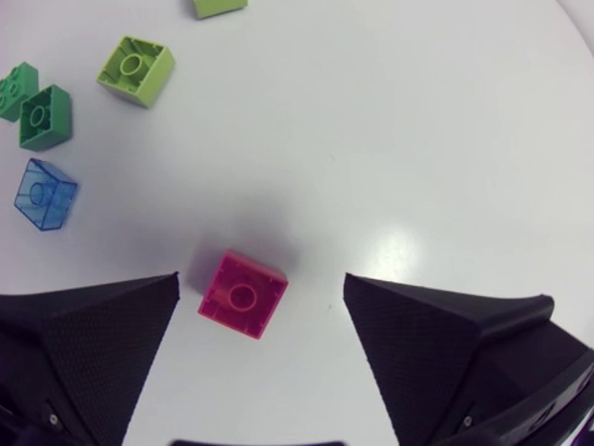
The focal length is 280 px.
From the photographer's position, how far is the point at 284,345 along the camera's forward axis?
0.15m

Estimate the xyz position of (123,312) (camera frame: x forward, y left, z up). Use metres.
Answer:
(0.062, 0.045, -0.025)

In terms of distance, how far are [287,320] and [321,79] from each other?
5.30 inches

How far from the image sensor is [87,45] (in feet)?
0.40

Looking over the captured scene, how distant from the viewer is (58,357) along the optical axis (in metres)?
0.04

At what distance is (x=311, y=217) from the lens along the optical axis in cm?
14.6

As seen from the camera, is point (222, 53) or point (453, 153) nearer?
point (222, 53)

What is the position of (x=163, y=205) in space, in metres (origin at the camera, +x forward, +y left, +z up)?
(0.136, 0.070, 0.009)

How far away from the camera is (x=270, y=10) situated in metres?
0.14

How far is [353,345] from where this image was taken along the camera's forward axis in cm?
15.3

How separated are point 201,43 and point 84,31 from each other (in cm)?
9.9

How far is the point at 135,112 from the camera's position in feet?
0.43

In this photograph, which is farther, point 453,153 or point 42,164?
point 453,153

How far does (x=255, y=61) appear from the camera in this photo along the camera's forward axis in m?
0.14

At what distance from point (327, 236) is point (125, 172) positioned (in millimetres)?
116

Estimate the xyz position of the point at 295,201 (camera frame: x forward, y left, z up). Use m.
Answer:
(0.145, 0.001, 0.011)

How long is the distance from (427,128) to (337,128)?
0.197ft

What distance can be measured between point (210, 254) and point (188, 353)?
0.202ft

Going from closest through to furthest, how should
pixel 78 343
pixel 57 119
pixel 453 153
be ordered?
pixel 78 343 < pixel 57 119 < pixel 453 153

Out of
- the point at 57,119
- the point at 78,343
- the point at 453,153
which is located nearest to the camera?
the point at 78,343

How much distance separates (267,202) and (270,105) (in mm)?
52

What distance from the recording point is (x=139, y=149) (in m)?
0.13

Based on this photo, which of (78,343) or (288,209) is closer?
(78,343)
